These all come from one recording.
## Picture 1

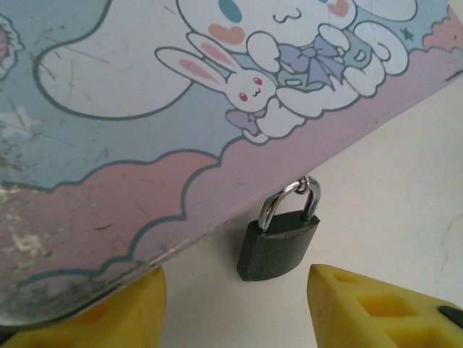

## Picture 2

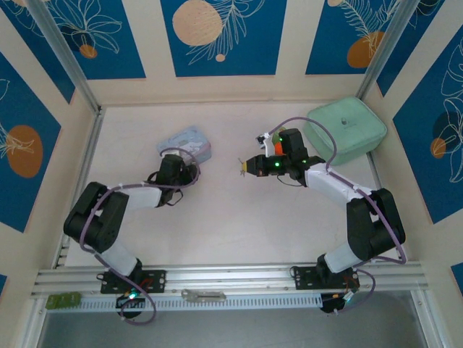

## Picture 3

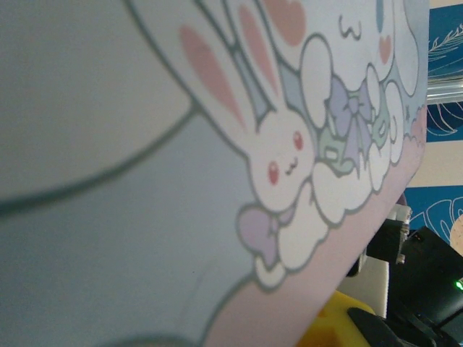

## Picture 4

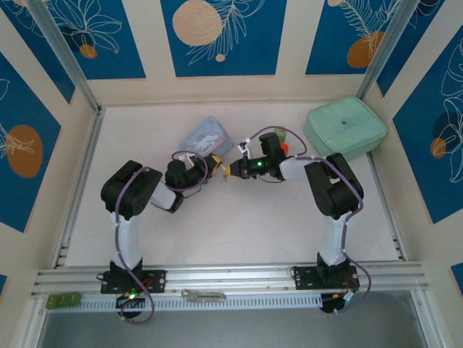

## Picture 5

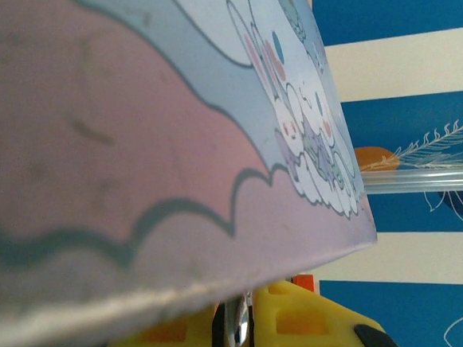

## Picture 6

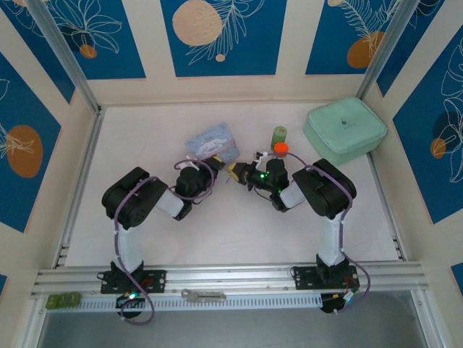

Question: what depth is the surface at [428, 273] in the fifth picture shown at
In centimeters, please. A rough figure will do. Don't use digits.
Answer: sixty-six centimetres

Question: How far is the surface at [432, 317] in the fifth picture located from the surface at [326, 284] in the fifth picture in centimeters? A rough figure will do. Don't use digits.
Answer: twenty-one centimetres

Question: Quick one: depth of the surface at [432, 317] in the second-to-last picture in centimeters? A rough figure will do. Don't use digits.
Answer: sixty-two centimetres

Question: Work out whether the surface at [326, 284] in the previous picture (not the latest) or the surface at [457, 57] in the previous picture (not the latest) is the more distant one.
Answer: the surface at [326, 284] in the previous picture (not the latest)

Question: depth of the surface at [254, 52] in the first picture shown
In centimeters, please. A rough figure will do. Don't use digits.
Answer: eight centimetres

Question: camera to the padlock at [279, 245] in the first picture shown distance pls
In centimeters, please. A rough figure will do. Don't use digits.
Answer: eleven centimetres

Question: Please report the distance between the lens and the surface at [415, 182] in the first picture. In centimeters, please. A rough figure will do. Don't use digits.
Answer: nineteen centimetres

